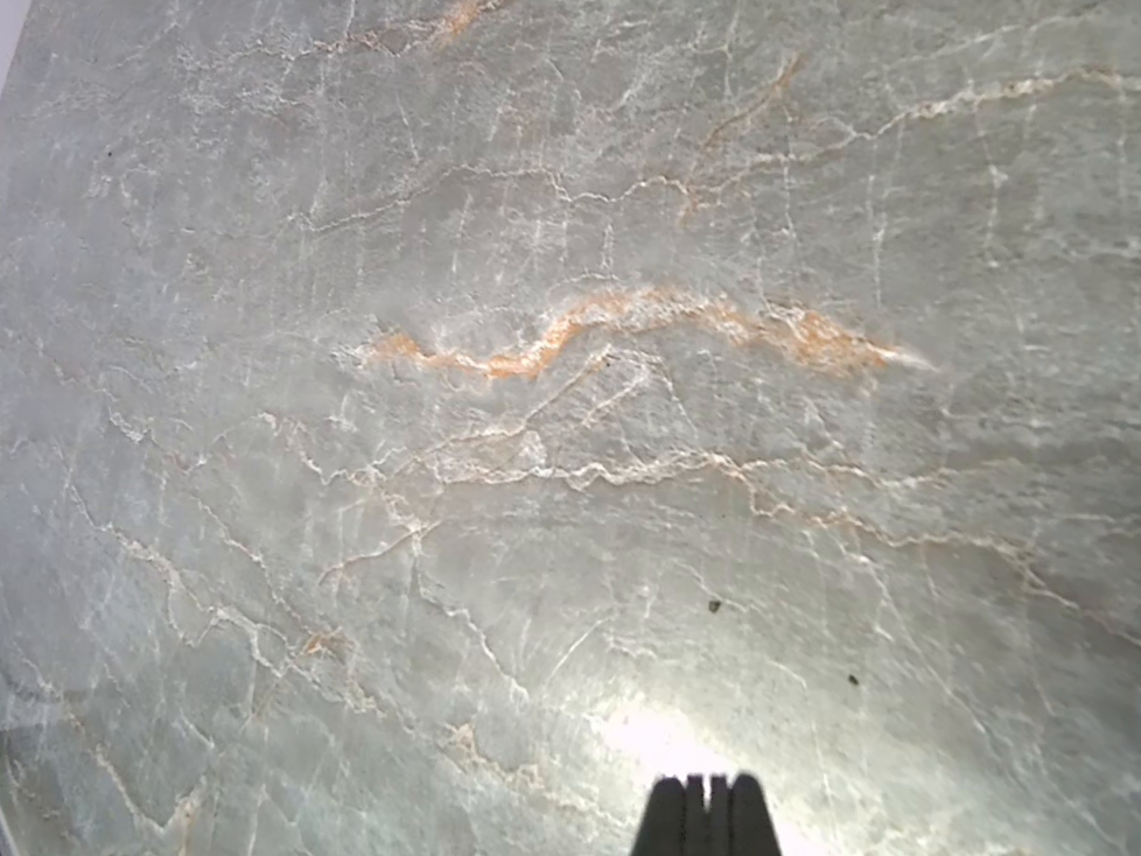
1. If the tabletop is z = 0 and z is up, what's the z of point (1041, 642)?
0.0 in
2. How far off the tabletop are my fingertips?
2.5 in
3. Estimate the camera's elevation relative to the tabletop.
6.0 in
